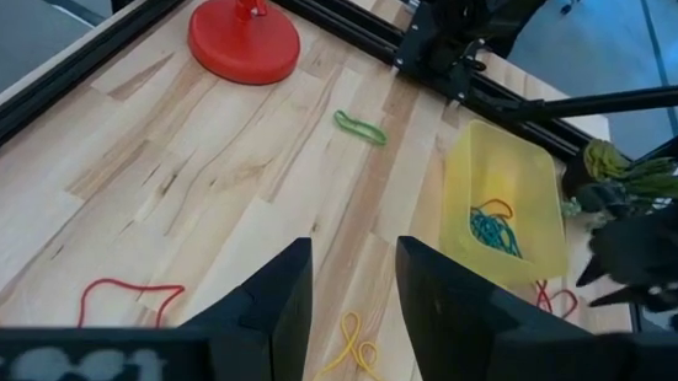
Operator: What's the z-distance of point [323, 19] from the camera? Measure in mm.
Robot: about 613 millimeters
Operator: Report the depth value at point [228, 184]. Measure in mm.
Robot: about 424 millimeters
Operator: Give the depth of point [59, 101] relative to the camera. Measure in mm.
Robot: about 402 millimeters
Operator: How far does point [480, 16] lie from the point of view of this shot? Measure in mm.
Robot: about 515 millimeters
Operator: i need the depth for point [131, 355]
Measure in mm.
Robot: about 35 millimeters
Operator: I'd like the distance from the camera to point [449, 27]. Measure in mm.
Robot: about 562 millimeters
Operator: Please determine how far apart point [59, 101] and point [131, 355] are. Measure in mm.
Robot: about 472 millimeters
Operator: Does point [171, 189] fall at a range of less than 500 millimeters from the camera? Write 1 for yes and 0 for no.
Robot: 1
